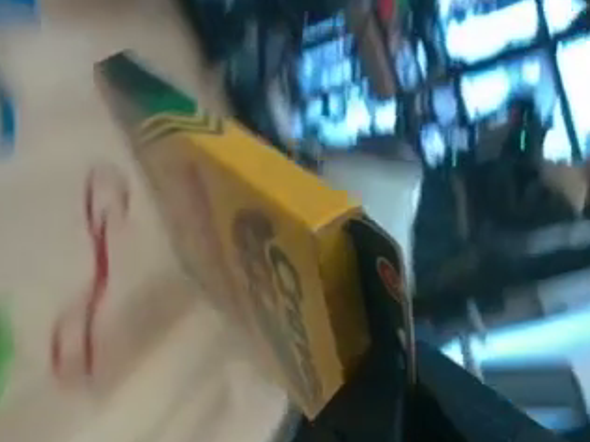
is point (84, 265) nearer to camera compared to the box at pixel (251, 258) no
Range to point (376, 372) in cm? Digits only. 8.9
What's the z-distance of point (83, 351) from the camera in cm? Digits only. 36.1
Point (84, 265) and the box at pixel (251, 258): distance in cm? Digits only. 29.1
